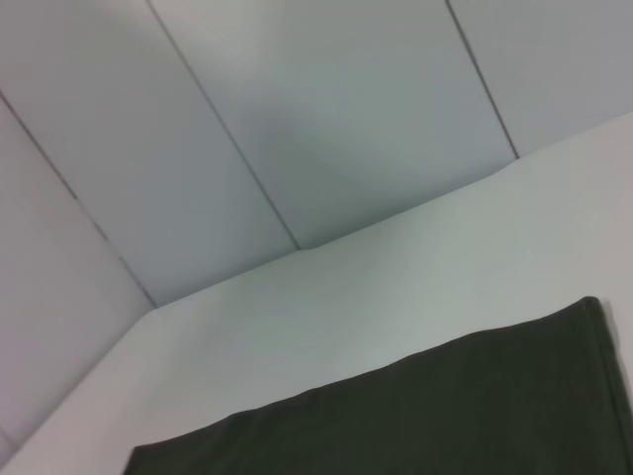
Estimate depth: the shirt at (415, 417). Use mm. 486 millimeters
